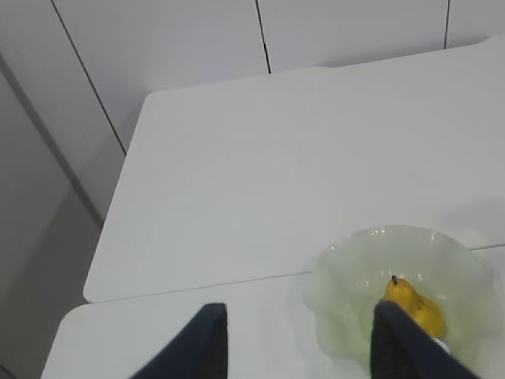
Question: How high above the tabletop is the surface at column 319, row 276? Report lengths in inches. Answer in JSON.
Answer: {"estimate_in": 1.8}

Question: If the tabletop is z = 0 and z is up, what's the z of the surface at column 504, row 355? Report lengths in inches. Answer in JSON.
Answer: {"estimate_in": 0.0}

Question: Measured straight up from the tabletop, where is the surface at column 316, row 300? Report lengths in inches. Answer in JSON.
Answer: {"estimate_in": 1.7}

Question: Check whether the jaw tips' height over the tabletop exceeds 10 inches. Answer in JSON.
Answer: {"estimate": true}

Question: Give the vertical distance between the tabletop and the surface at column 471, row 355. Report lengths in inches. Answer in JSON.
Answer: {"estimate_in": 1.3}

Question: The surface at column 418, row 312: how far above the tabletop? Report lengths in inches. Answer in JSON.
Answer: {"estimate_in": 2.4}

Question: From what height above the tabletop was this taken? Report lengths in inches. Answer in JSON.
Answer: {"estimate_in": 19.5}

